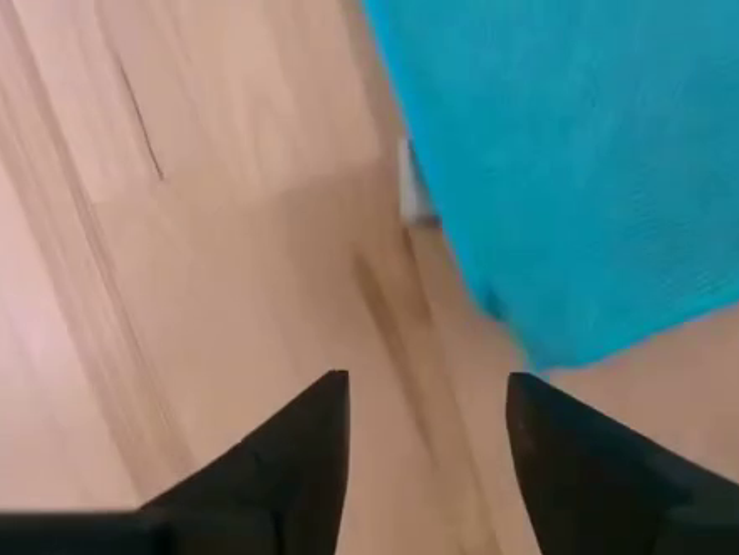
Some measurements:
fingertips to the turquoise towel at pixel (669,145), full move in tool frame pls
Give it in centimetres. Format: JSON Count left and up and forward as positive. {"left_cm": -6.4, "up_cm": 4.4, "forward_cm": 5.4}
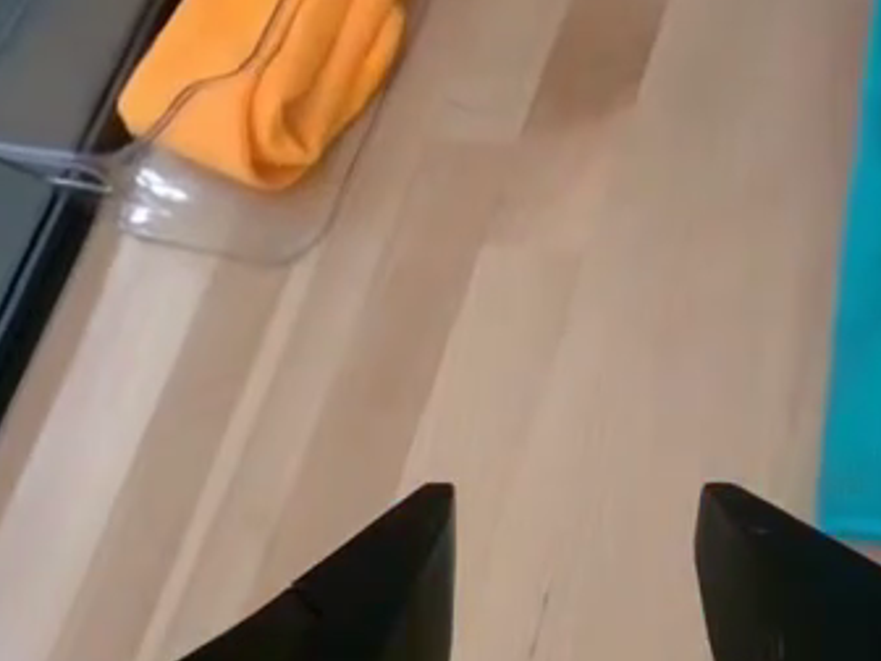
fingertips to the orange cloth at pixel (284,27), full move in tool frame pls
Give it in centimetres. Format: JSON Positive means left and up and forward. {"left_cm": 11.2, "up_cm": 8.1, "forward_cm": 33.5}
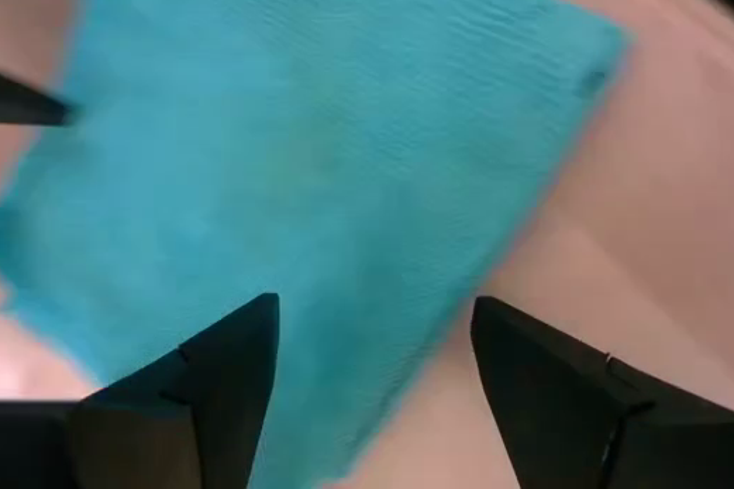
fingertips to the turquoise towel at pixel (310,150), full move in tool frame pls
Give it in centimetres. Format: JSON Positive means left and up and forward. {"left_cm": 1.8, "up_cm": 3.6, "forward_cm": 3.0}
